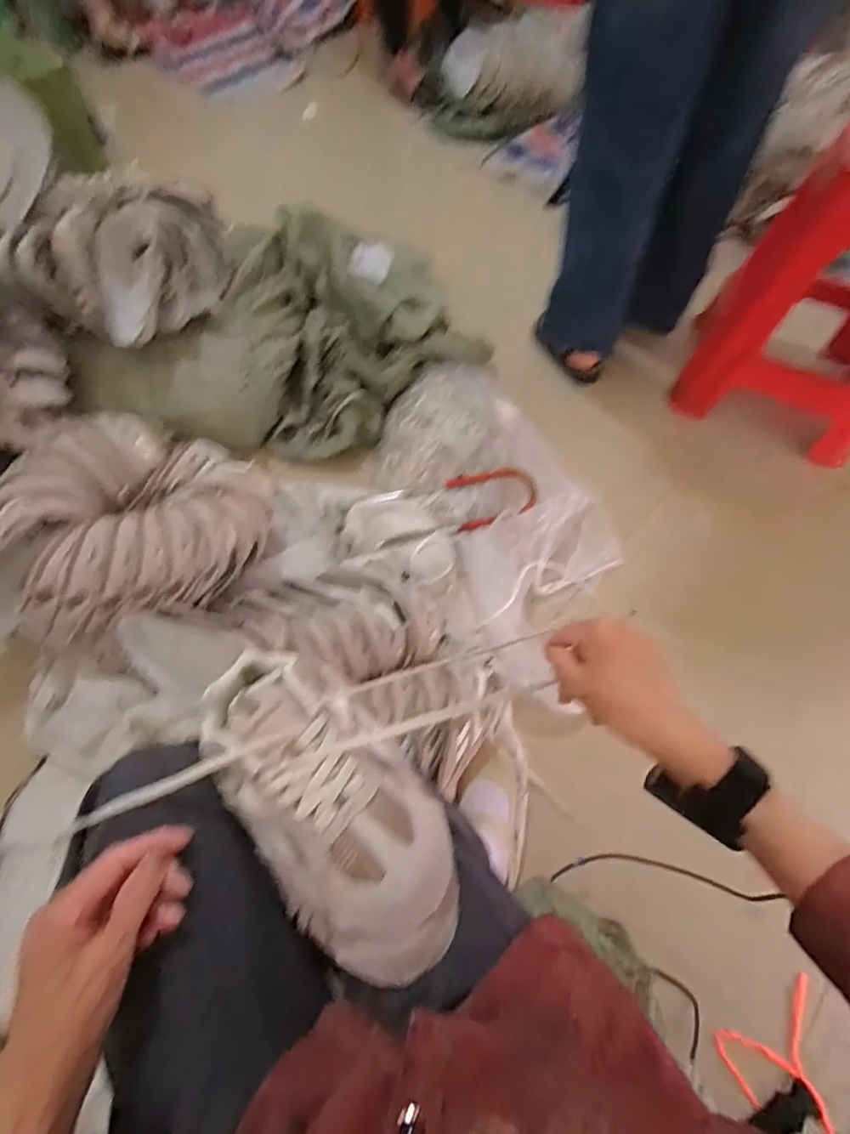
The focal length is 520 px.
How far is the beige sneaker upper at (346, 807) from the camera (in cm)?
40.7
